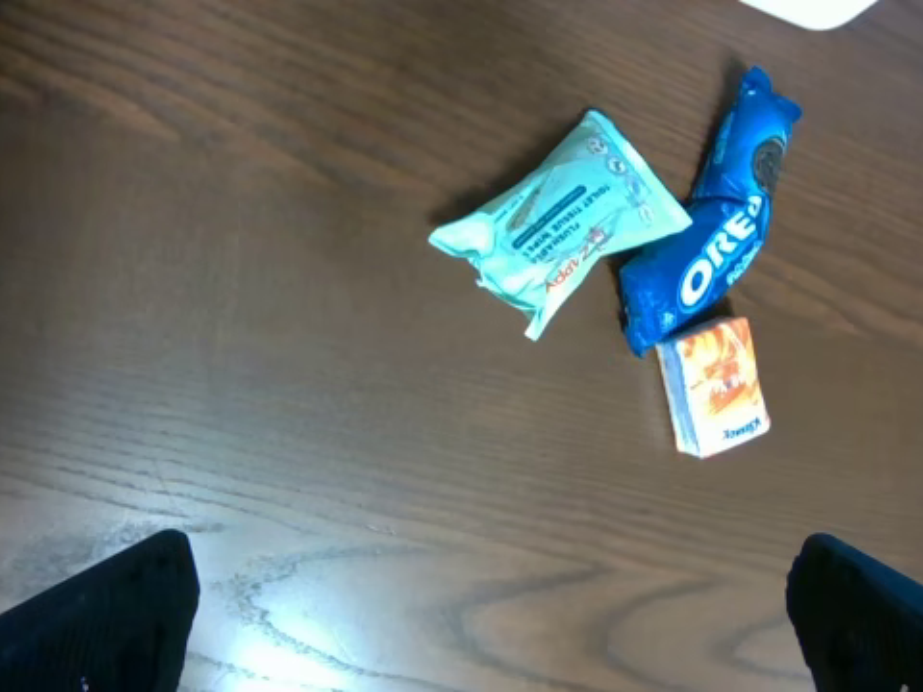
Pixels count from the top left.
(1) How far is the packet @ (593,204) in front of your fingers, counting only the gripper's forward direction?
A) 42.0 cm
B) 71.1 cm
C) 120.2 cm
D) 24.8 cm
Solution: D) 24.8 cm
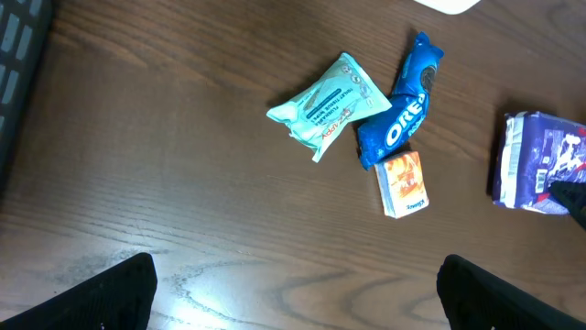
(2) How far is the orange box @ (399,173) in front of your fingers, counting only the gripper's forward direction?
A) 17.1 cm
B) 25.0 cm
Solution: B) 25.0 cm
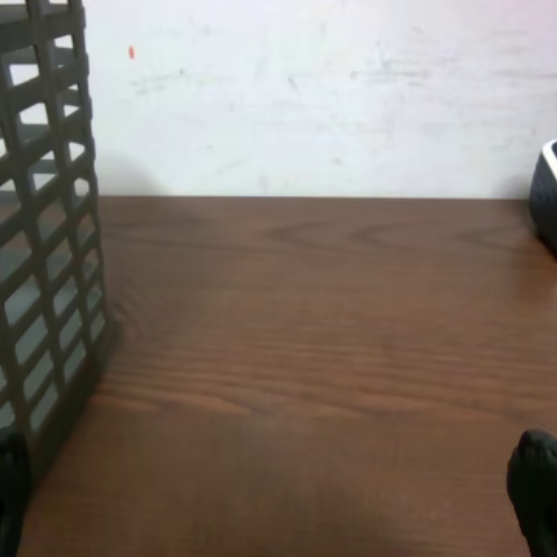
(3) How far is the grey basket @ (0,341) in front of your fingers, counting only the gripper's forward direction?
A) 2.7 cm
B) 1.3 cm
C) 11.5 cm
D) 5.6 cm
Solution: C) 11.5 cm
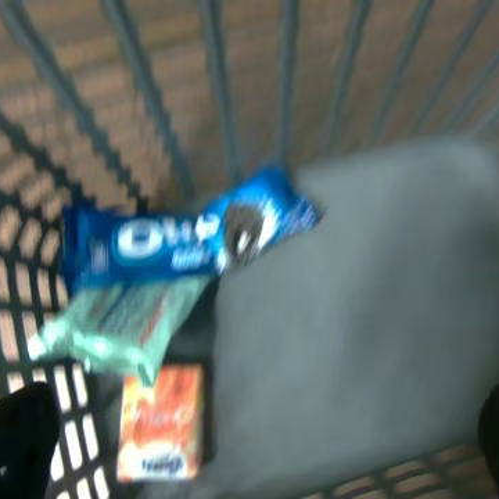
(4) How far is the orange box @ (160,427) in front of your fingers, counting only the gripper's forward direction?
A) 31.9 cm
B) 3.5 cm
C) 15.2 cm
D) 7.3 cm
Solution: C) 15.2 cm
